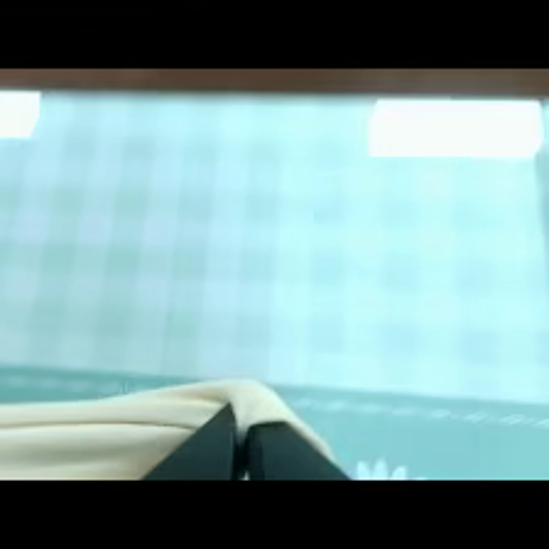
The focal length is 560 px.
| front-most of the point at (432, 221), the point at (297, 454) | the point at (297, 454) |
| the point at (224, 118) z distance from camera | 71.4 cm |
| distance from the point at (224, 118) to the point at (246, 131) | 3.4 cm |
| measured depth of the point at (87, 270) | 67.0 cm |
